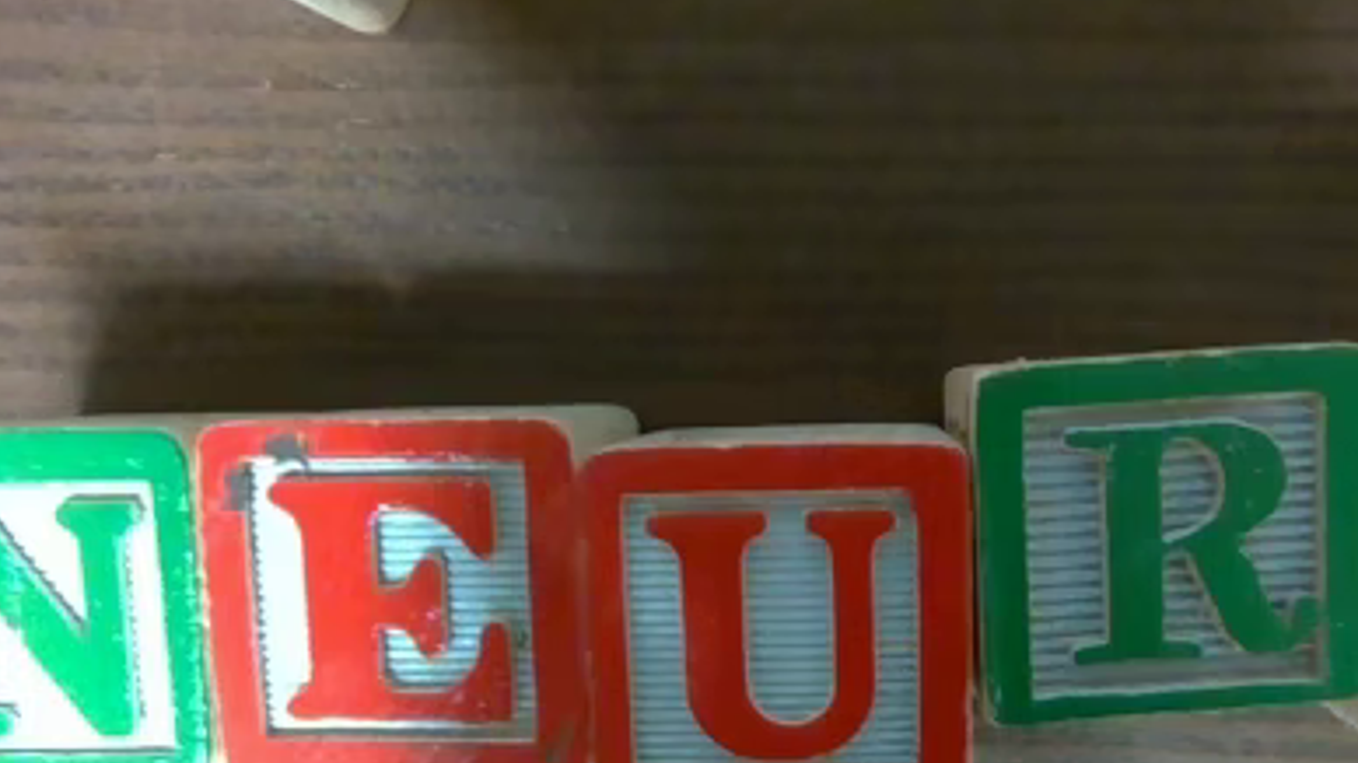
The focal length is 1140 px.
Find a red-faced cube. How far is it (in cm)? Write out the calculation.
Position in the image: (775, 537)
Edge pixels: (593, 631), (971, 621)
Size in the image = sqrt((971 - 593)**2 + (631 - 621)**2) = 378 px
Real size ~ 2.9 cm
Depth = focal length * real size / size in the image = 1140 * 2.9 / 378 = 8.7 cm
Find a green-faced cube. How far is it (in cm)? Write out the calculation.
Position in the image: (1170, 467)
Edge pixels: (1157, 357), (1184, 709)
Size in the image = sqrt((1184 - 1157)**2 + (709 - 357)**2) = 353 px
Real size ~ 2.7 cm
Depth = focal length * real size / size in the image = 1140 * 2.7 / 353 = 8.7 cm
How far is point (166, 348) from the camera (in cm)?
11.7
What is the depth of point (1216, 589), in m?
0.086
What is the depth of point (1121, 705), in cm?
8.7
